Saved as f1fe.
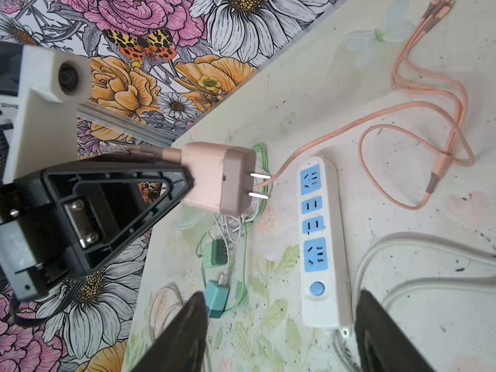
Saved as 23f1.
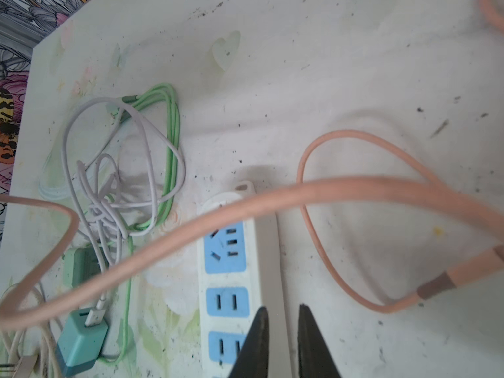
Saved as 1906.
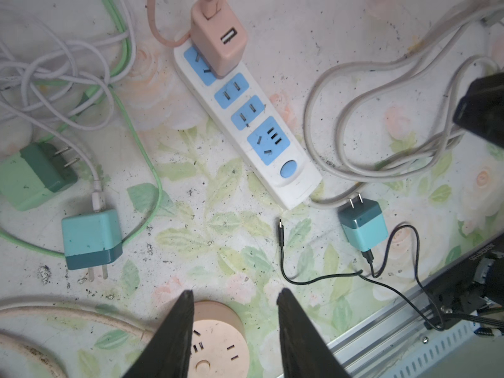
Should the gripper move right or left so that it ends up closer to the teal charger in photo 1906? right
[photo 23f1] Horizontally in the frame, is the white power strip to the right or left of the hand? left
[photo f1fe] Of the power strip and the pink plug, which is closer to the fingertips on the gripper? pink plug
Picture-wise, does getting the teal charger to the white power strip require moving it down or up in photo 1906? up
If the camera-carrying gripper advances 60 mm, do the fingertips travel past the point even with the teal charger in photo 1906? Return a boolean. false
